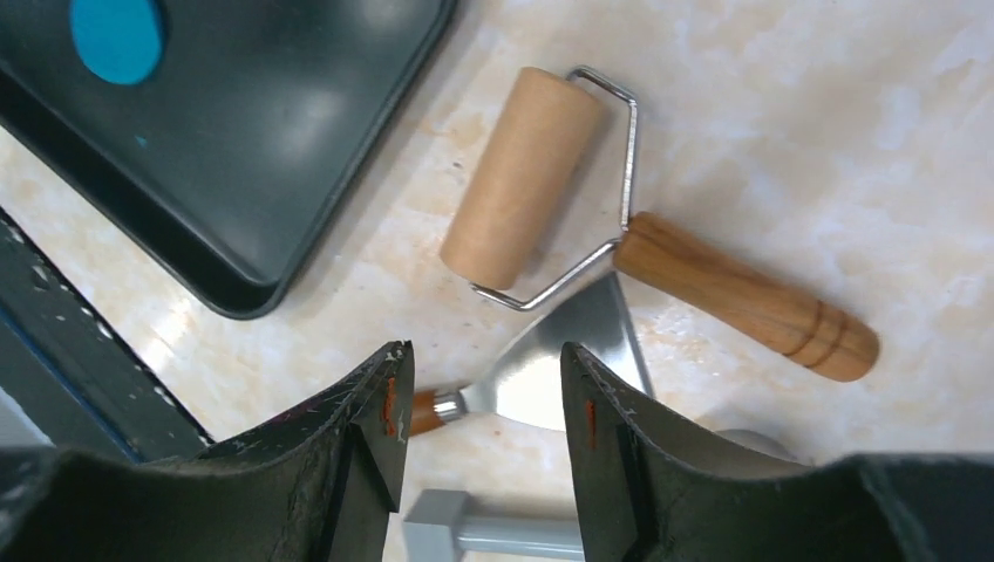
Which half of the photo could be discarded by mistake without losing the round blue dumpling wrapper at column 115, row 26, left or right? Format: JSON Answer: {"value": "right"}
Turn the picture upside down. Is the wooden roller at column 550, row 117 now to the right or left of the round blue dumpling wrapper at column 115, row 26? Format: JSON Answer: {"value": "left"}
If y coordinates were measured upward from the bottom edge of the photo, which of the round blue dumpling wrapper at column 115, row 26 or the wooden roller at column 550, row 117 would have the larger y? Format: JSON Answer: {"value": "the round blue dumpling wrapper"}
